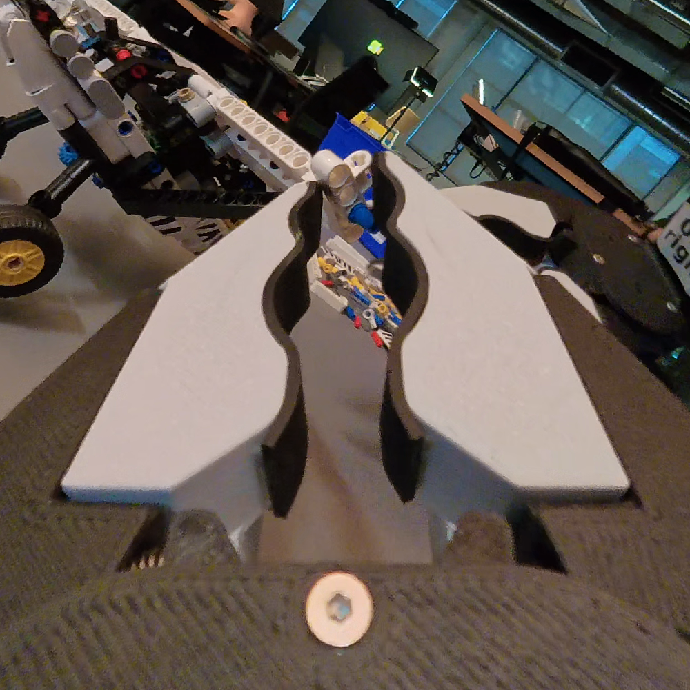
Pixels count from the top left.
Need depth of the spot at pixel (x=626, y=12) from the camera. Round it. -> 165 in.
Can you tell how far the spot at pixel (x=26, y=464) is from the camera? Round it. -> 3 in.
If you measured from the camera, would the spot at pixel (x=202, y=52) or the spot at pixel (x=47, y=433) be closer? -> The spot at pixel (x=47, y=433).
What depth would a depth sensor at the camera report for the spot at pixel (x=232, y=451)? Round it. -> 3 in.
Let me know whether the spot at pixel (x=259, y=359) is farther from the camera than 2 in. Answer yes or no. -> Yes.
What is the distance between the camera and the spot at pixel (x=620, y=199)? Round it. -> 66 in.
